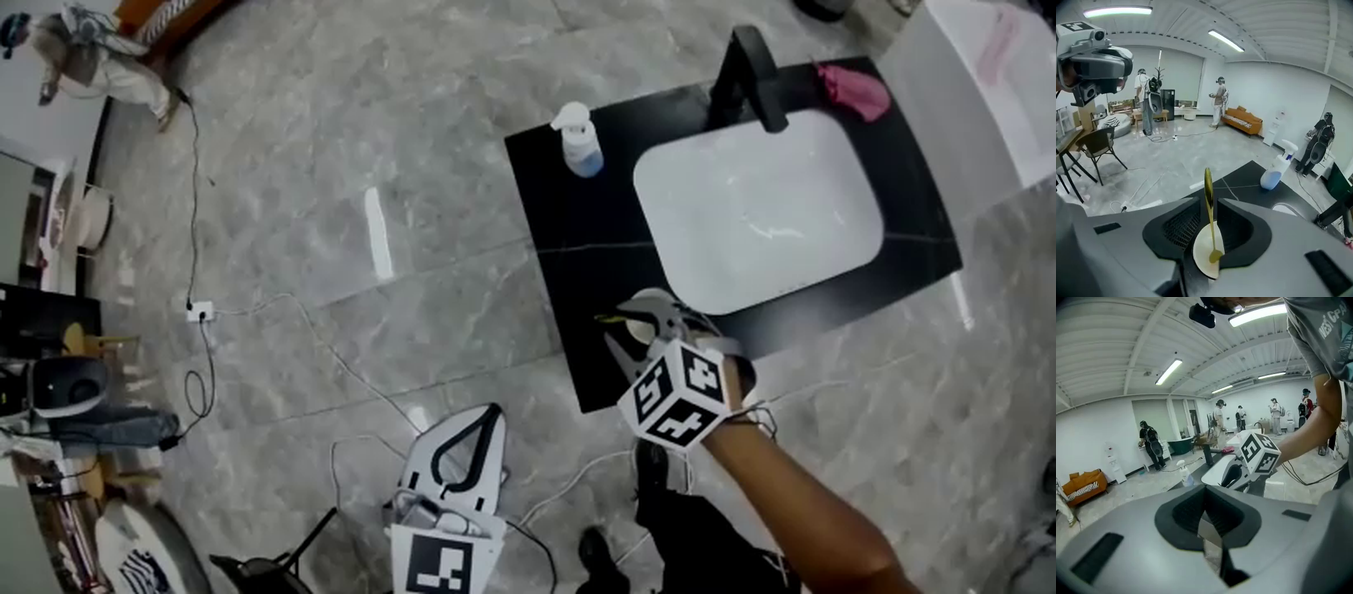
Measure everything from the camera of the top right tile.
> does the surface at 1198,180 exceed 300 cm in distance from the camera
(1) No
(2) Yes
(1)
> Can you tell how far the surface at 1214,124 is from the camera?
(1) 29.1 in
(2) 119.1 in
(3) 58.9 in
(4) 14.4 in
(2)
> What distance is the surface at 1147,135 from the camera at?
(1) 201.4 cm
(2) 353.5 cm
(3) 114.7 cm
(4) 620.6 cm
(1)
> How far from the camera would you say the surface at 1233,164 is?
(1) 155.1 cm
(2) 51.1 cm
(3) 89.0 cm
(1)
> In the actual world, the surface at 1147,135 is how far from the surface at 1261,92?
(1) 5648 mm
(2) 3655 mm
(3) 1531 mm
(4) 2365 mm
(2)
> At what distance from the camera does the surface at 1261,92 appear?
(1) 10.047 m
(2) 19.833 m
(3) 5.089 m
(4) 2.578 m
(4)
